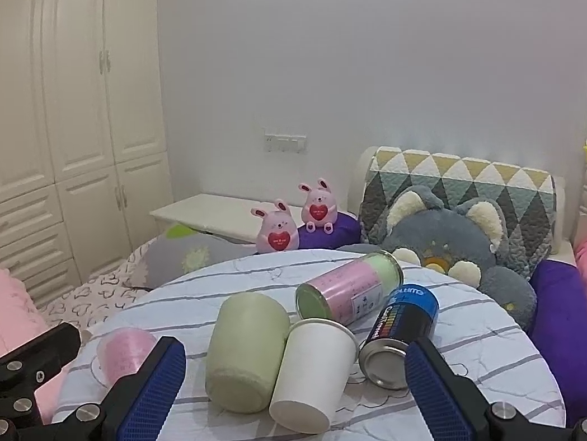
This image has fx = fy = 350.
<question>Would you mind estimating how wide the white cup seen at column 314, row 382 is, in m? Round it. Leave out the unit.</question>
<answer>0.06</answer>
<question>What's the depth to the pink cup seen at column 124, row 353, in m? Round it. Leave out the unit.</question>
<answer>0.28</answer>
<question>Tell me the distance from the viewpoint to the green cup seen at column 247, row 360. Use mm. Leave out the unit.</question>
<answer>282</answer>
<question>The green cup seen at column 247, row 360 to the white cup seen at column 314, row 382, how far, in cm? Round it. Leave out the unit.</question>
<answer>6</answer>
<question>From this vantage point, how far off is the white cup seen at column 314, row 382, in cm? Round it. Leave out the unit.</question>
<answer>26</answer>
